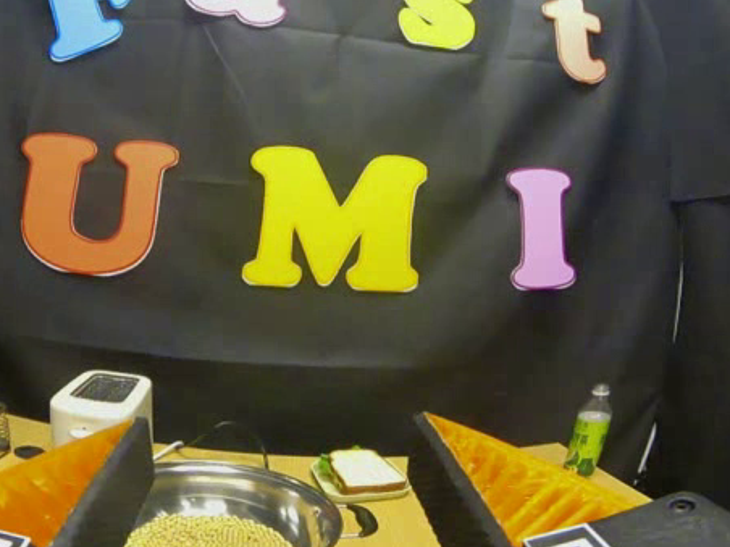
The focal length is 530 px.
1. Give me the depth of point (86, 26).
842 mm
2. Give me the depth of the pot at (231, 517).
551 mm
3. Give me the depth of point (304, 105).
961 mm
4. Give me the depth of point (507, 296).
1024 mm
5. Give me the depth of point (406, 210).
997 mm
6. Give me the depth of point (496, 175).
1031 mm
